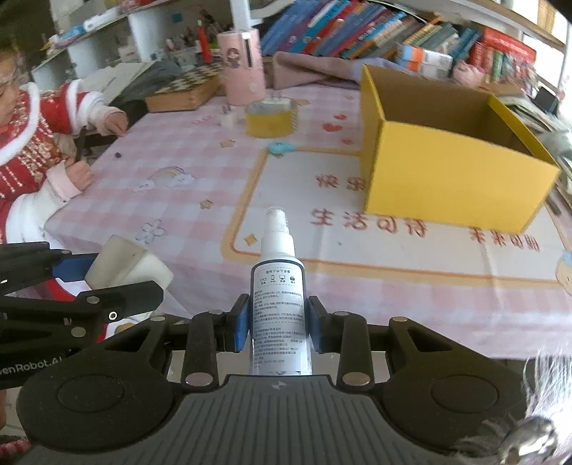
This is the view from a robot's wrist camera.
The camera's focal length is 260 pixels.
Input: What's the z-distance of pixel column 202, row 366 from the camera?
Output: 61 millimetres
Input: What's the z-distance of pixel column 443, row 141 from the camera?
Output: 197 millimetres
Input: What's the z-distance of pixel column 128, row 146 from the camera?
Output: 461 millimetres
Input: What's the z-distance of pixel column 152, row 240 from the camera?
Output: 295 millimetres
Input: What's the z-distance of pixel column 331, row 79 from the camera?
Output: 553 millimetres
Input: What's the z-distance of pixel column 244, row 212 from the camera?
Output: 310 millimetres
